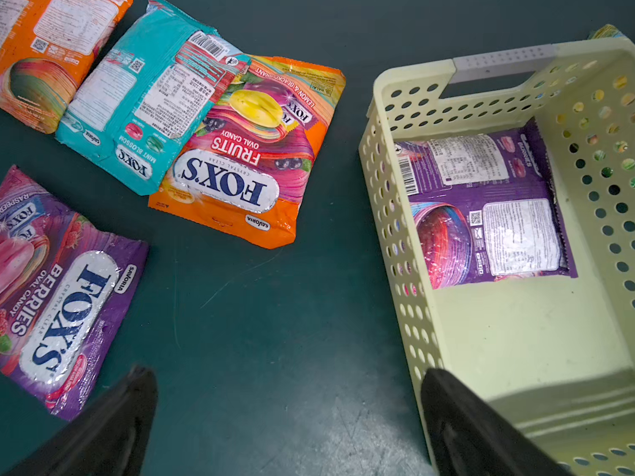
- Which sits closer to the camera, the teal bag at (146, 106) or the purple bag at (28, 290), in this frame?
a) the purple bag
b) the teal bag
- a)
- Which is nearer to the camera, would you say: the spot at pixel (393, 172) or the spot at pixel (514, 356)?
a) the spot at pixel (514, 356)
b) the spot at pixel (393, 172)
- b)
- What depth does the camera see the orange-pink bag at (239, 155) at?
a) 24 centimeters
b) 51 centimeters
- a)
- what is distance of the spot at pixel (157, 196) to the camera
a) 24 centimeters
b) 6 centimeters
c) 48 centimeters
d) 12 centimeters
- a)
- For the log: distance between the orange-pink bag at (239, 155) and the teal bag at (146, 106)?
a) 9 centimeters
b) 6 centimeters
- a)
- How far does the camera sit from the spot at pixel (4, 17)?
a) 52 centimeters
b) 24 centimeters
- b)
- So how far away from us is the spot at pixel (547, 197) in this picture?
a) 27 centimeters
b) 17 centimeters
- a)
